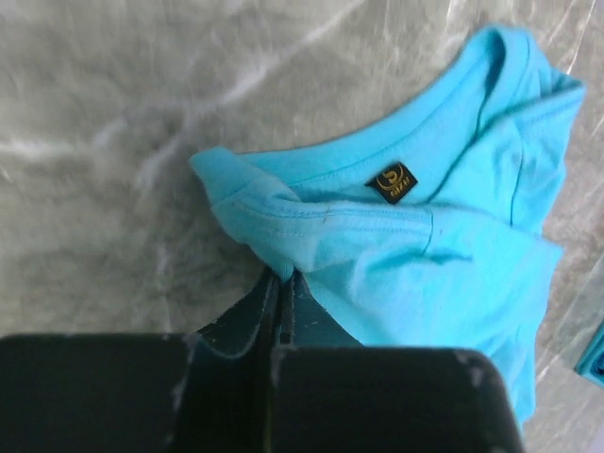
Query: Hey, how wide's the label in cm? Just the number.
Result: 1.7
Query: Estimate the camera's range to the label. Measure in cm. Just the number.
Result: 16.5
